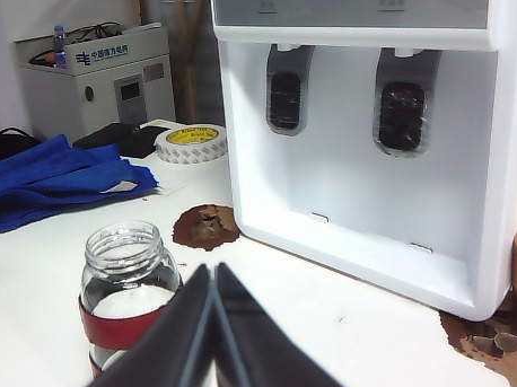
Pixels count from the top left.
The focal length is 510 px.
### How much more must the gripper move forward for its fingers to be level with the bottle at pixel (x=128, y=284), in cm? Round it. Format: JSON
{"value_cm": 14}

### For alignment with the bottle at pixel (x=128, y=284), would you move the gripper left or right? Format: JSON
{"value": "left"}

